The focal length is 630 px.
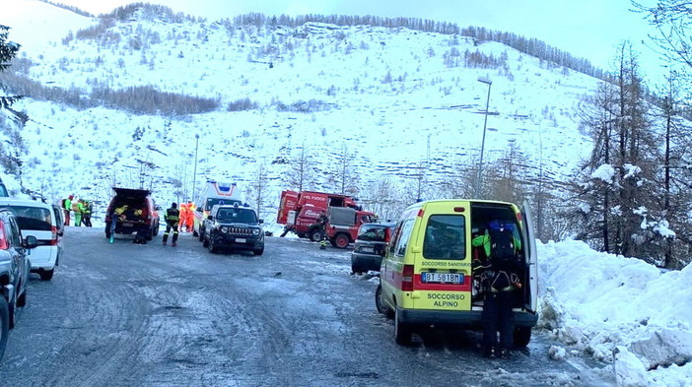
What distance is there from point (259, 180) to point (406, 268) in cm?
5725

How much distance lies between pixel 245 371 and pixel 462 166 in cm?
5688

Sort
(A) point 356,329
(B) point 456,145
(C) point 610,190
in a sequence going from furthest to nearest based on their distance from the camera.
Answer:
1. (B) point 456,145
2. (C) point 610,190
3. (A) point 356,329

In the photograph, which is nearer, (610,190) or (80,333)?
(80,333)

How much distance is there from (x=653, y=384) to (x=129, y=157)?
76.5 metres

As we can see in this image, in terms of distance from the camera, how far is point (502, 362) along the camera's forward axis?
7996mm

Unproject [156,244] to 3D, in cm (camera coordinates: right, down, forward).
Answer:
(-788, 213, 2628)

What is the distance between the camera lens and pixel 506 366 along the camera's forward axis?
25.5 ft

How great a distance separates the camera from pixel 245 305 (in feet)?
38.8

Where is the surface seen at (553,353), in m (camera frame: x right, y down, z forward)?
(2.69, 2.07, 8.20)

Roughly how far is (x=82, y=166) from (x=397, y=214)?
125ft

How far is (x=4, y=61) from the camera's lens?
21.8 metres

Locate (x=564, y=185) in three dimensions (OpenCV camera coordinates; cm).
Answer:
(920, -33, 2669)

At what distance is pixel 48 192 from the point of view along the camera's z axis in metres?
63.1

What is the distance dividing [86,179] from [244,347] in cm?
6607

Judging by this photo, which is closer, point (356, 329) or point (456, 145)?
point (356, 329)

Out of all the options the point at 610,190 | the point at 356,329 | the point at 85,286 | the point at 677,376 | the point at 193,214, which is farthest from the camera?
the point at 193,214

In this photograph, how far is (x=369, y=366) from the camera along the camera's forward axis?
7.52 meters

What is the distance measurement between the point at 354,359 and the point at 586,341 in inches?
131

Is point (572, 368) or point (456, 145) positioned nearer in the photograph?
point (572, 368)

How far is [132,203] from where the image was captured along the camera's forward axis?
27.5 meters

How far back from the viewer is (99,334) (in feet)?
28.7

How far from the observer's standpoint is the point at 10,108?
82.3 ft
